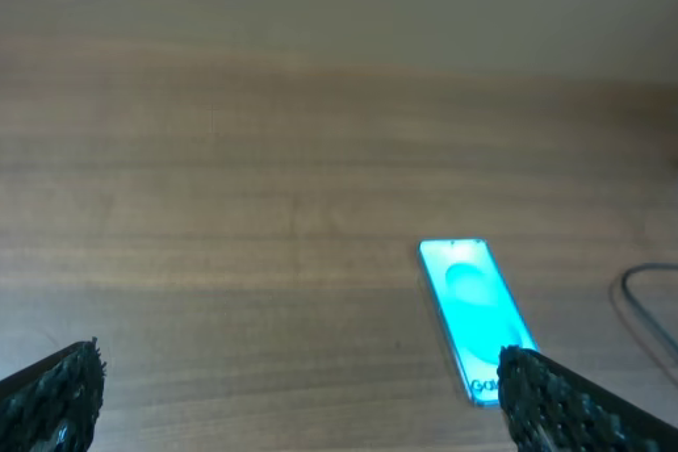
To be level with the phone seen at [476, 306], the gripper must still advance 22 centimeters.
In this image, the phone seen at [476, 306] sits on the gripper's right.
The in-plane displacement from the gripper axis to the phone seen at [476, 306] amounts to 14 centimeters right and 15 centimeters down.
